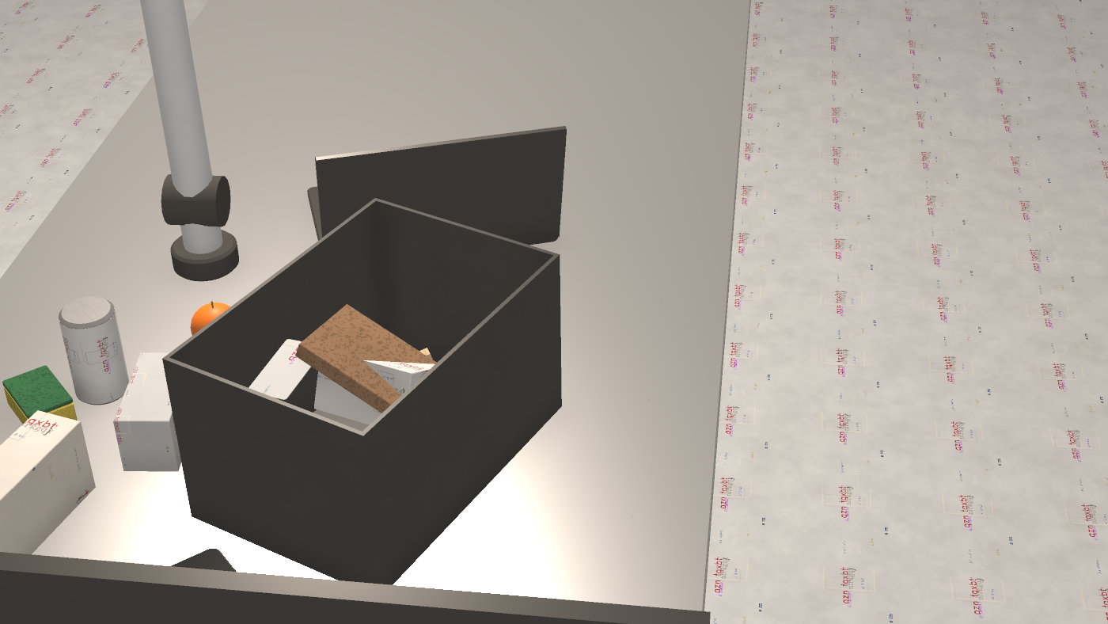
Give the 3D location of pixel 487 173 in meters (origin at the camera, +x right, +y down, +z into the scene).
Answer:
(-0.089, -0.184, 2.156)

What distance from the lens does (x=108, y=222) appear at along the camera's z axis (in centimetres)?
234.8

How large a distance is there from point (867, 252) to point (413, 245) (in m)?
1.82

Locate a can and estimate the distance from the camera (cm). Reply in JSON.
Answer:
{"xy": [94, 350], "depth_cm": 194.0}

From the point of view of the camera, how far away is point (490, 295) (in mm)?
1936

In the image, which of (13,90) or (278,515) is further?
(13,90)

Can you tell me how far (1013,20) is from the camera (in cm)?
455.2

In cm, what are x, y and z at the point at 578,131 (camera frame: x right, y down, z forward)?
(3.9, -28.6, 256.0)

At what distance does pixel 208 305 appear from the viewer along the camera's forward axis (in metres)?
2.06

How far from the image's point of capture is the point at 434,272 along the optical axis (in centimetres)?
196.5

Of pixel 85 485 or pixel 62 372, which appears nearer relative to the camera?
pixel 85 485

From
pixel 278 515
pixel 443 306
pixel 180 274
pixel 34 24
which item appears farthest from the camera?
pixel 34 24

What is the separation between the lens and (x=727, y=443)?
302.2cm

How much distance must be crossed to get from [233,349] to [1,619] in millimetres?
526

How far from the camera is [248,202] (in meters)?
2.39

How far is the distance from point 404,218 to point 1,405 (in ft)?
1.81

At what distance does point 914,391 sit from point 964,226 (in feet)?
2.13

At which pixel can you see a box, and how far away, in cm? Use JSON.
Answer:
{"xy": [349, 352], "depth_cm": 177.3}

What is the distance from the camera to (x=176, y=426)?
174.2cm
